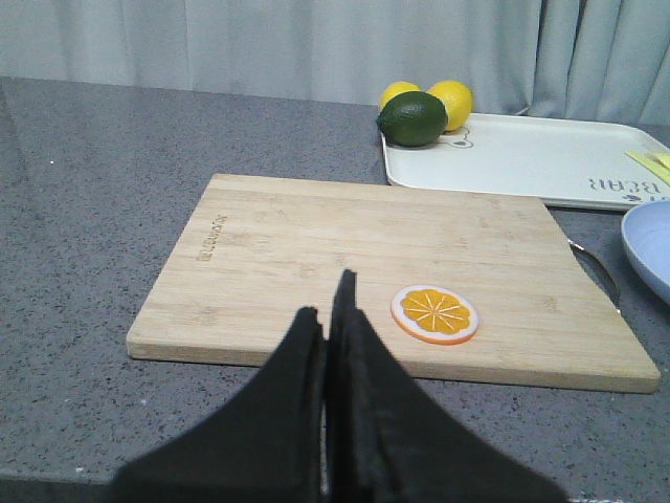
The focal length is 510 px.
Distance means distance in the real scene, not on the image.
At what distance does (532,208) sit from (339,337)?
1.408 feet

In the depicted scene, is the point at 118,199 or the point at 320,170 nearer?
the point at 118,199

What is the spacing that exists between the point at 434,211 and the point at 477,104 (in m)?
0.400

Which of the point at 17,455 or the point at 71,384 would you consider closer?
the point at 17,455

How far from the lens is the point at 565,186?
1.905 feet

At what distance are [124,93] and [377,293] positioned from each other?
1.892 ft

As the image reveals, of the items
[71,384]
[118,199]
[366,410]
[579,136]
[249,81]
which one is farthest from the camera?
[249,81]

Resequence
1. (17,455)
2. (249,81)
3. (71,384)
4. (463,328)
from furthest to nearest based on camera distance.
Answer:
(249,81) → (463,328) → (71,384) → (17,455)

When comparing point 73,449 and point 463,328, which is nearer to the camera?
point 73,449

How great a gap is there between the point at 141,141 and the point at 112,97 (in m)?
0.176

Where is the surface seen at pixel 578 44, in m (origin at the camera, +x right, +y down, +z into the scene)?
(0.356, -0.270, 0.761)

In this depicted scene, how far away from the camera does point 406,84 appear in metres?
0.694

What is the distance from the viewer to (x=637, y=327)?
379 mm

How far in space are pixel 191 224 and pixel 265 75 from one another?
16.56 inches

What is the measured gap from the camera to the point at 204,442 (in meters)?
0.065

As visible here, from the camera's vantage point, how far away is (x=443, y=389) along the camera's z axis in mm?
315

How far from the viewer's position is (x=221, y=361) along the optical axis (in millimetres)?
316

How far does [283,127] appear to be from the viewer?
0.686m

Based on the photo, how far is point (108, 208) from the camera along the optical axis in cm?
47.2

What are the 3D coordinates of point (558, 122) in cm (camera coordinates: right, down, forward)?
(32.3, -15.4, 75.0)

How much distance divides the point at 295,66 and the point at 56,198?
413 mm

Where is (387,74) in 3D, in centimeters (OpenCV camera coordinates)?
(7.9, -23.2, 78.0)

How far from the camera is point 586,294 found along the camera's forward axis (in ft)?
1.256
